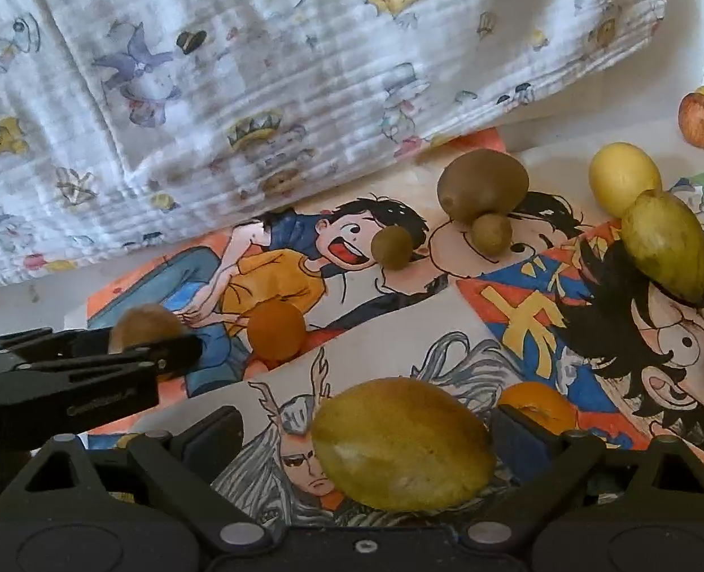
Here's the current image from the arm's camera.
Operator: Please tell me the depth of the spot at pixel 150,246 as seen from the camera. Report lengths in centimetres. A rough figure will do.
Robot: 30 cm
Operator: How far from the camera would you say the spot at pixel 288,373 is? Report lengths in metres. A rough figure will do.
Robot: 0.22 m
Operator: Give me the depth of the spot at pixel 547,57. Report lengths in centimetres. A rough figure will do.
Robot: 28 cm
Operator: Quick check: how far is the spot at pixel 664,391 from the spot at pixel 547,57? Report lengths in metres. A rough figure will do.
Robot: 0.26 m
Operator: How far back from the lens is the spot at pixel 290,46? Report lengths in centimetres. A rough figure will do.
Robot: 23 cm
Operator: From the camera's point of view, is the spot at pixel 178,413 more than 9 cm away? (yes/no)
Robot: yes
